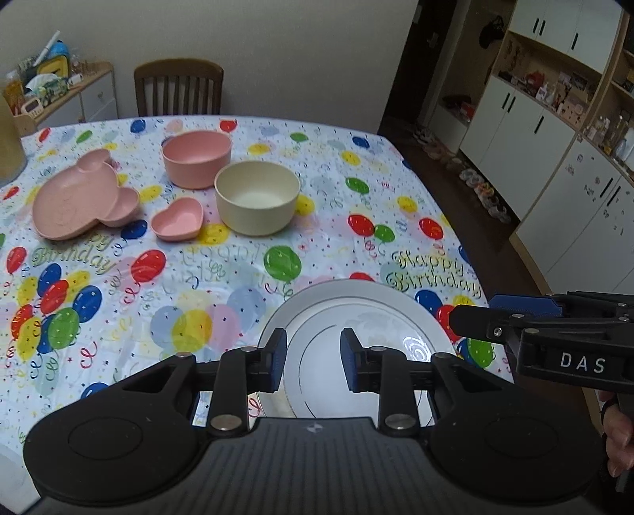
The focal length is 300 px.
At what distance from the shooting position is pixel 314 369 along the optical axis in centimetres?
26.7

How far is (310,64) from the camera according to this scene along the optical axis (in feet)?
3.482

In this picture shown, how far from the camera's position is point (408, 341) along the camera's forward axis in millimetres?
296

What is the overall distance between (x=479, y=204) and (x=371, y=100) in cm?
136.6

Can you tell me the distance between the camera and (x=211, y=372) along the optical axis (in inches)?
3.60

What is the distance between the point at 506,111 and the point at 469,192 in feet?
2.503

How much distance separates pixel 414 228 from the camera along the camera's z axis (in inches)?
17.77

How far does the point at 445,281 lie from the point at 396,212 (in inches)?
5.74

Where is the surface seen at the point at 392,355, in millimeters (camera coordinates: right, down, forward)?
(28, 32, 99)

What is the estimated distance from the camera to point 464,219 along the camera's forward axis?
1.868 metres

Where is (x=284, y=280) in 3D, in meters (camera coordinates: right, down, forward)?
(-0.034, 0.019, 0.342)

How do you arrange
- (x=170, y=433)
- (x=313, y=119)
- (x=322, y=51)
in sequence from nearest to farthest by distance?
(x=170, y=433), (x=322, y=51), (x=313, y=119)

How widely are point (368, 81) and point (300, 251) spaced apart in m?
1.149

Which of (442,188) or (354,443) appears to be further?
(442,188)

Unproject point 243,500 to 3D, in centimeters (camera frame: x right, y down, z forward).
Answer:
(-1.2, 4.0, 3.7)

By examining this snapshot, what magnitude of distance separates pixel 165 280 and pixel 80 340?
0.124 meters

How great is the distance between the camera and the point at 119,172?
41.8cm

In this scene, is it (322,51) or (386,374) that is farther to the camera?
(322,51)

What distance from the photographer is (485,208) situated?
6.676 feet

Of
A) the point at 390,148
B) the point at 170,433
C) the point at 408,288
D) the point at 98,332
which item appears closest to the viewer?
the point at 170,433

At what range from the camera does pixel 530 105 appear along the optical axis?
1445mm

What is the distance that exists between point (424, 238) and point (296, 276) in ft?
0.720

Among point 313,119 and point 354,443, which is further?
point 313,119
